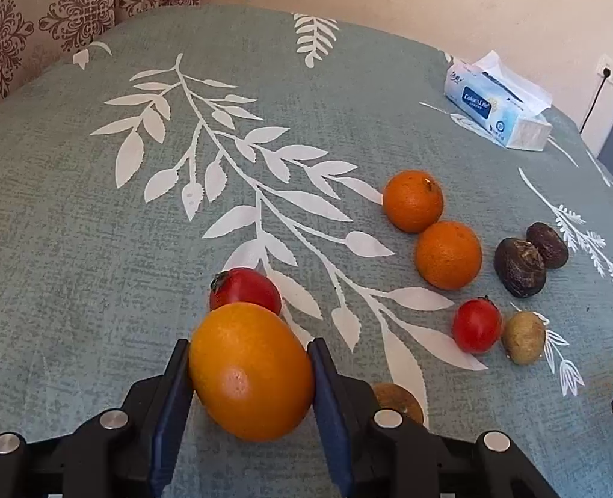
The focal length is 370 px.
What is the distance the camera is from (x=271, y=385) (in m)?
0.095

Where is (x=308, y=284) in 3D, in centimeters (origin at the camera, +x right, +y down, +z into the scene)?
(0.1, 1.7, 18.3)

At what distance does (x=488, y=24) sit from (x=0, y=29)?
1303 mm

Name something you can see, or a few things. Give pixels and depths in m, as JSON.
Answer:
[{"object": "red fruit", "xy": [244, 289], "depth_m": 0.144}]

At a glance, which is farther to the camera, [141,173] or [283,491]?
[141,173]

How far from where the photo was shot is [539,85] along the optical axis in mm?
1104

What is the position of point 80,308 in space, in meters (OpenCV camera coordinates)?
(-0.097, 0.026, 0.138)

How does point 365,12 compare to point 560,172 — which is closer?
point 560,172

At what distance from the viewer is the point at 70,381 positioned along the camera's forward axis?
0.115 meters

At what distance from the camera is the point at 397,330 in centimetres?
17.6

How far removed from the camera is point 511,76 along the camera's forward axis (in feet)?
1.274

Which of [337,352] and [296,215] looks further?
[296,215]

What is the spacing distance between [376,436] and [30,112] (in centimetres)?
30.1

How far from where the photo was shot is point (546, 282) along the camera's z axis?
23.4cm

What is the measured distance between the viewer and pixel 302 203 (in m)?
0.223

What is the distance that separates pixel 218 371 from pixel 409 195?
0.523ft

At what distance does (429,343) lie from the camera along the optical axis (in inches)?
6.92

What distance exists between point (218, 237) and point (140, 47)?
297 millimetres
